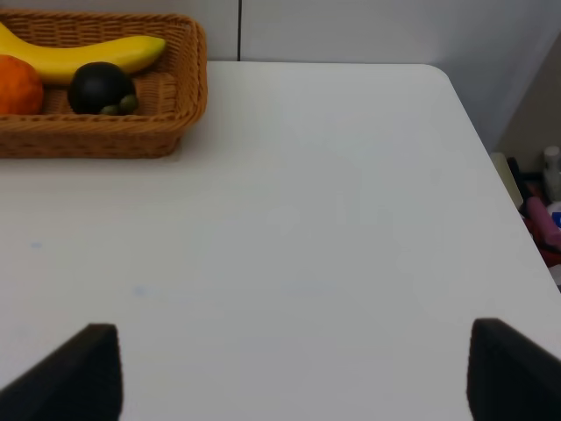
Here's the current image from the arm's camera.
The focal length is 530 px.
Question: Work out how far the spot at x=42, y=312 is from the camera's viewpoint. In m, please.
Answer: 0.407 m

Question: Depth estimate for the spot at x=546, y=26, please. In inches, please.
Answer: 26.0 in

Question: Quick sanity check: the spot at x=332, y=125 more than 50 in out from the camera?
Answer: No

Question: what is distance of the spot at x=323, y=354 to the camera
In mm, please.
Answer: 401 mm

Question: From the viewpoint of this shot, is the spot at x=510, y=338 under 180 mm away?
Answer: Yes

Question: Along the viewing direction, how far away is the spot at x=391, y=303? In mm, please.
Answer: 439 mm

